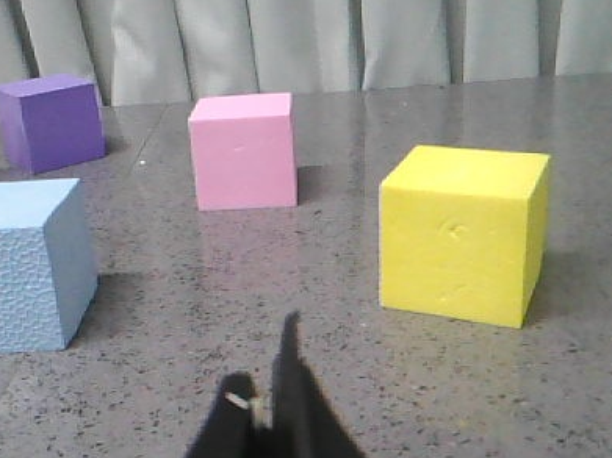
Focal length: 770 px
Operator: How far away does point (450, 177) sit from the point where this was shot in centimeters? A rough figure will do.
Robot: 34
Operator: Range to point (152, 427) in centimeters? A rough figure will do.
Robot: 28
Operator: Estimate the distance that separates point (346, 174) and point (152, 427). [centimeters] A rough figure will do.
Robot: 29
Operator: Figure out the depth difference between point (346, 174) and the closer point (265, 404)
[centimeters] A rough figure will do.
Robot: 43
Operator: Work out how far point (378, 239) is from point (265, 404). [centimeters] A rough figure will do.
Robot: 32
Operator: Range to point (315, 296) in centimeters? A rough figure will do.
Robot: 37
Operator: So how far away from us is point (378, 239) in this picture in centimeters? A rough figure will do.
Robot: 43
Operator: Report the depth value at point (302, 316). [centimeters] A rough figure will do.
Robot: 35
